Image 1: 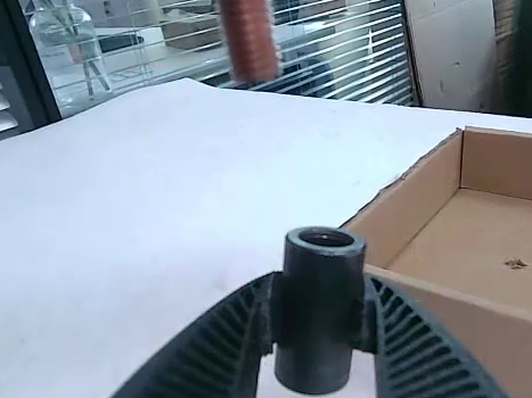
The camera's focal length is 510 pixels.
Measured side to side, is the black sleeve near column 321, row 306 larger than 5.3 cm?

no

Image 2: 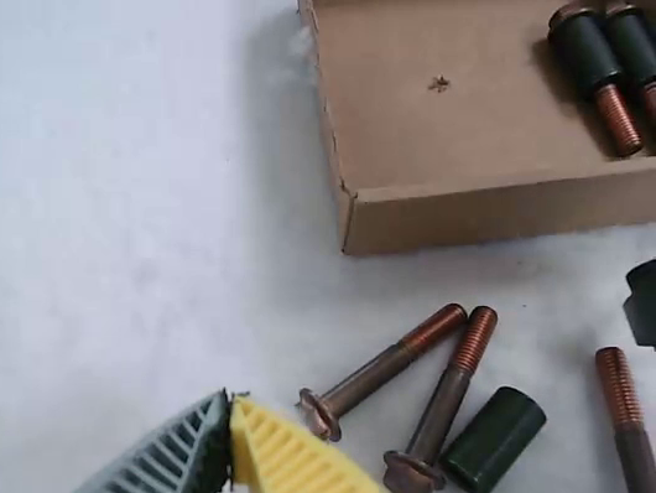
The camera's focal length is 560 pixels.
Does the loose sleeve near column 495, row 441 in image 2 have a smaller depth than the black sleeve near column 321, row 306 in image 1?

no

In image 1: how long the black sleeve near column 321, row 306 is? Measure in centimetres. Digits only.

4

